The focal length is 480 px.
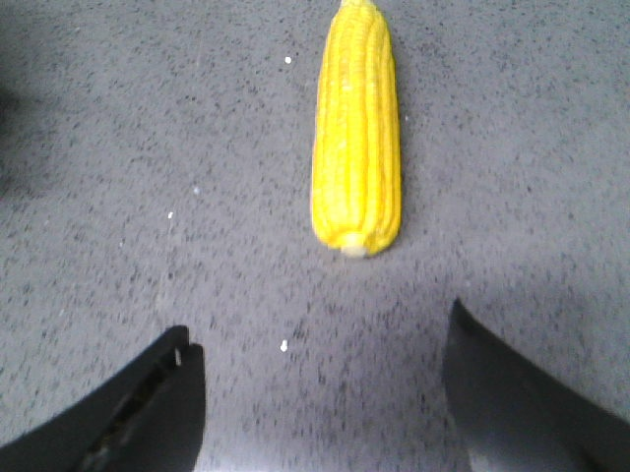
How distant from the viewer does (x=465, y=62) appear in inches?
13.00

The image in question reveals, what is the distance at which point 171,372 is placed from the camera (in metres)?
0.095

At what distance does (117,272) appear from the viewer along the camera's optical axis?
11.39 inches

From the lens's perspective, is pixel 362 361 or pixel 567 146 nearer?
pixel 362 361

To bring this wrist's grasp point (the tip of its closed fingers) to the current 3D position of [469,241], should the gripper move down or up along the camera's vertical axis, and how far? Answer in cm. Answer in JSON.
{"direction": "up", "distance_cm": 2.2}

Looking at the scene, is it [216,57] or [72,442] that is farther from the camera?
[216,57]

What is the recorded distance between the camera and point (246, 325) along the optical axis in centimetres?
27.3

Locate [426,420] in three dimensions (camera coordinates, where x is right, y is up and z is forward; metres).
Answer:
(0.059, -0.100, 0.249)

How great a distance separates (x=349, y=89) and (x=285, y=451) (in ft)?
0.642

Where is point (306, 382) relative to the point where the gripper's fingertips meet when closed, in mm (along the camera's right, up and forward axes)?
(-6, -52, 143)

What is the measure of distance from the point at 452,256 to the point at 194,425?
0.671 feet

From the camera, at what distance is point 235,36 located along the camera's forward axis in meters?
0.351

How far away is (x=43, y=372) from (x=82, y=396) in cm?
2.7

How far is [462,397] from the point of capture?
0.342ft

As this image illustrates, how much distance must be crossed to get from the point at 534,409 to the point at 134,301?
24.9cm

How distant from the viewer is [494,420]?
0.288 ft

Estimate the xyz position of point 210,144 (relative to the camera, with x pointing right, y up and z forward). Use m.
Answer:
(-0.067, 0.053, 0.318)

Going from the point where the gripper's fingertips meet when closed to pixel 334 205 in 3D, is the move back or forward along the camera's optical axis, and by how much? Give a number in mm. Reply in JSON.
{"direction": "forward", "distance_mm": 131}

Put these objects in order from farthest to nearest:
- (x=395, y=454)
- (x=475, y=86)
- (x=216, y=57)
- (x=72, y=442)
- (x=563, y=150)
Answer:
1. (x=216, y=57)
2. (x=475, y=86)
3. (x=563, y=150)
4. (x=395, y=454)
5. (x=72, y=442)

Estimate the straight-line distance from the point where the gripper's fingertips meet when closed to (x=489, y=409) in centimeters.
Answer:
4.0

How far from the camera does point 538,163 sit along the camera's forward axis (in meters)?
0.298

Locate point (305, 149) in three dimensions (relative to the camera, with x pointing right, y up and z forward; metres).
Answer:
(-0.004, 0.048, 0.313)

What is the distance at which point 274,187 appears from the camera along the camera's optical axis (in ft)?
0.998

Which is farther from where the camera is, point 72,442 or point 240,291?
point 240,291

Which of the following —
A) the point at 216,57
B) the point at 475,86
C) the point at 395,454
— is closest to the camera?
the point at 395,454

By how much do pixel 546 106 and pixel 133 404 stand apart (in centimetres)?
31.2

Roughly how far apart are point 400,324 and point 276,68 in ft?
0.633
